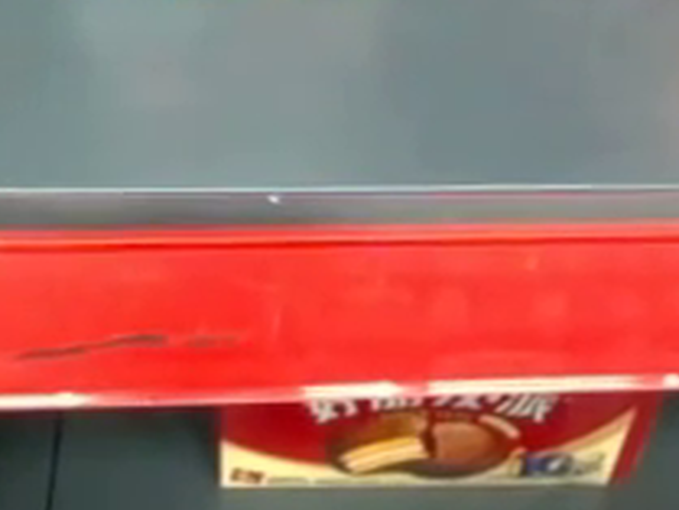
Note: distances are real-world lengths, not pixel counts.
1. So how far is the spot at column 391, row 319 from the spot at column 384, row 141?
43 mm
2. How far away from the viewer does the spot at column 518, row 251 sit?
244 mm
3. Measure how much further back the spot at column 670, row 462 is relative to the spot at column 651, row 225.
457 mm
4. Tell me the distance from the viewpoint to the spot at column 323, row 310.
245 mm
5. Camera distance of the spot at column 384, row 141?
254 mm
